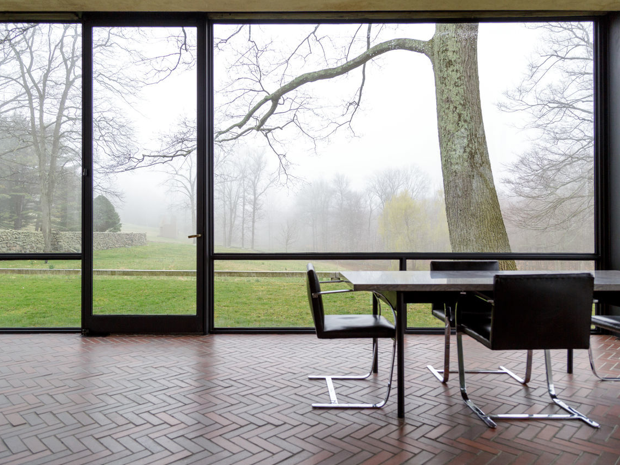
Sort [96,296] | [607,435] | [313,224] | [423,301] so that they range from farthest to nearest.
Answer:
[313,224] → [96,296] → [423,301] → [607,435]

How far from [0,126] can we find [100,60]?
59.2 inches

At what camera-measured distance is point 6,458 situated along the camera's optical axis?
2.09m

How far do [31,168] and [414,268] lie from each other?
4.83 metres

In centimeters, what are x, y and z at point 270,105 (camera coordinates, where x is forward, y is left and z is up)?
(576, 54, 171)

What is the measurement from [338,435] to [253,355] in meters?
1.76

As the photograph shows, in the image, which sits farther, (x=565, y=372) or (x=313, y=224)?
(x=313, y=224)

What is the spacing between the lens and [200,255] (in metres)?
4.91

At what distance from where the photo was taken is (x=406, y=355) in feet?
13.4

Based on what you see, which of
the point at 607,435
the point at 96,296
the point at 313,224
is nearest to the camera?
the point at 607,435

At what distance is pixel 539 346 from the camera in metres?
2.58

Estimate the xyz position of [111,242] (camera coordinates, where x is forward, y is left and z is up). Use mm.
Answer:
(4902, 2311, -112)

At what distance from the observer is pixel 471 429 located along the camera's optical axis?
8.31 ft

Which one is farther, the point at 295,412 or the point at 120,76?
the point at 120,76

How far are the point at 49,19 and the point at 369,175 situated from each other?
445 centimetres

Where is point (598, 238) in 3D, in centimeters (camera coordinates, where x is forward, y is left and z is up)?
(512, -338, -7)

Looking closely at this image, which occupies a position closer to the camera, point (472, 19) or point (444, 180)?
point (472, 19)

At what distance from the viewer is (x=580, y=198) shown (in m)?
5.30

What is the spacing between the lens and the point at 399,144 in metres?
6.25

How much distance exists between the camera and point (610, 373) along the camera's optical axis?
3.58 metres

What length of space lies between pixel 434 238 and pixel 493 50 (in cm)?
261

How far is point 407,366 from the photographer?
372cm

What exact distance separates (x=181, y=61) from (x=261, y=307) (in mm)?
4601
